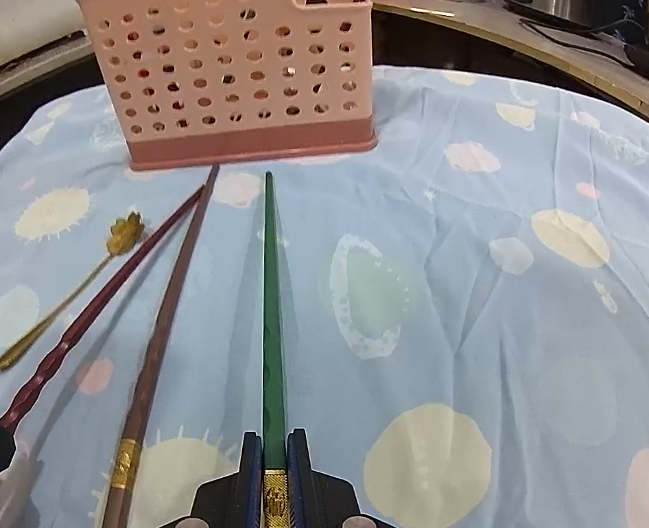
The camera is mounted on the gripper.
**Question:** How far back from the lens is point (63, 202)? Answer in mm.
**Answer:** 274 millimeters.

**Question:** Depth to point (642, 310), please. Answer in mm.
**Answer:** 179 millimeters.

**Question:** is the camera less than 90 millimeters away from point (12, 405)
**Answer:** No.

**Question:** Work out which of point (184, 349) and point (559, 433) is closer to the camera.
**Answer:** Point (559, 433).

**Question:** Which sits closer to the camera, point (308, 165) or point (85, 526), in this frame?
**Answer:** Point (85, 526).

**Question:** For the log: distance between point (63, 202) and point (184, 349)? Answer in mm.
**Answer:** 188 millimeters.

